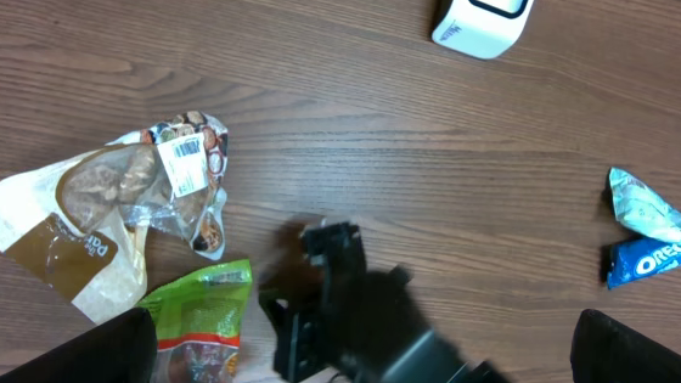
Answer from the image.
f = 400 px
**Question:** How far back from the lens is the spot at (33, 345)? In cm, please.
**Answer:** 37.5 cm

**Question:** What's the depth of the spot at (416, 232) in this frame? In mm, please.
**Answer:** 459 mm

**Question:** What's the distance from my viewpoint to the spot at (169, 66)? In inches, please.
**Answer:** 16.0 in

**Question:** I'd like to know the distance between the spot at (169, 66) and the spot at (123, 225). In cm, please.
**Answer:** 16.7 cm

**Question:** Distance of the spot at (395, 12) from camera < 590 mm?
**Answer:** yes

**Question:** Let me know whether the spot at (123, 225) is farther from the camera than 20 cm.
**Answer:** yes

